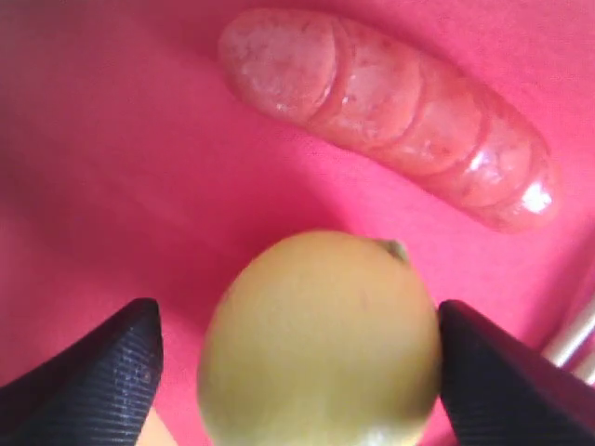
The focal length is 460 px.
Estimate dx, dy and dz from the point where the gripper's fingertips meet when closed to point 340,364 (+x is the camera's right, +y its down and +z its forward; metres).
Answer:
(0.008, -0.001, -0.025)

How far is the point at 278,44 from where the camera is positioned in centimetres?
10.1

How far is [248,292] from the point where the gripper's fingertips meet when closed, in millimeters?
23

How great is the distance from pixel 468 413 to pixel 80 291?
0.374 feet

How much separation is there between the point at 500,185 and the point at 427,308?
0.109 ft

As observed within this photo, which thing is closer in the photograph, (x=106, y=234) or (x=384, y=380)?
(x=384, y=380)

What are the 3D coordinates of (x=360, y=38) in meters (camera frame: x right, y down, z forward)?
(0.014, -0.037, 0.101)

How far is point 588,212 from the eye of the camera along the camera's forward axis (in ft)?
0.43

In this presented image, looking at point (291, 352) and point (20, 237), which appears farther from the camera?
point (20, 237)

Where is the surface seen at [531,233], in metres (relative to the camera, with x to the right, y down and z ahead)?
(0.069, 0.009, 0.135)

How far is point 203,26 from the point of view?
0.386 feet

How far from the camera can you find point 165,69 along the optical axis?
0.12m

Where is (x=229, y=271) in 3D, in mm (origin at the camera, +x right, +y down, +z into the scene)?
(-20, 21, 140)

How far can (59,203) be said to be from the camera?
0.441 ft

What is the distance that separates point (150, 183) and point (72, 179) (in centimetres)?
2.2

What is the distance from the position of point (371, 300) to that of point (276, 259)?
0.080ft

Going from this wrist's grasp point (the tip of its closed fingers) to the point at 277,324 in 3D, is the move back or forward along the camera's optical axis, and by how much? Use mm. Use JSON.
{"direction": "back", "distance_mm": 21}

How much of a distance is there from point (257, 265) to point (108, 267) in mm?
55

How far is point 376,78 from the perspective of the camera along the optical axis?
0.10m

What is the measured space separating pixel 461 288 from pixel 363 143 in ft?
0.21

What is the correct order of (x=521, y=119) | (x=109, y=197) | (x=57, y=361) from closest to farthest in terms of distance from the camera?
(x=57, y=361)
(x=521, y=119)
(x=109, y=197)

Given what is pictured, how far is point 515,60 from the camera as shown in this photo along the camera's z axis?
118 millimetres

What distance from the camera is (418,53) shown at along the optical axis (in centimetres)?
10.5

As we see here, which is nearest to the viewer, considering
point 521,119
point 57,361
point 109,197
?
point 57,361

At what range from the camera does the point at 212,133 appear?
0.415ft

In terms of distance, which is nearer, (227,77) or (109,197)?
(227,77)

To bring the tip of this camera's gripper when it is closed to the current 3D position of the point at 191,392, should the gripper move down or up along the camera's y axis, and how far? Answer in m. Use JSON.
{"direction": "down", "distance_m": 0.030}
